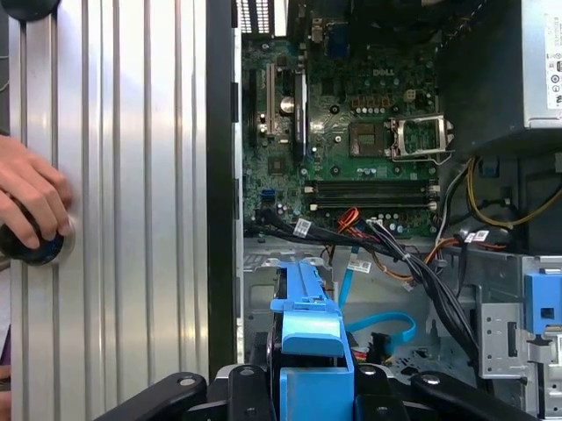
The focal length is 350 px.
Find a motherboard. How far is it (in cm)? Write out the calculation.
Pixel: (320, 105)
Edges: (340, 25), (340, 213)
Span in pixels = 213 - 25 = 188 px
True span: about 21.5 cm
Distance = focal length * true span / span in pixels = 350 * 21.5 / 188 = 40.0 cm
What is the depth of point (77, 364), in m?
0.436
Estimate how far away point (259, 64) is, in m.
0.423
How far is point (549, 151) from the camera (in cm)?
37.1
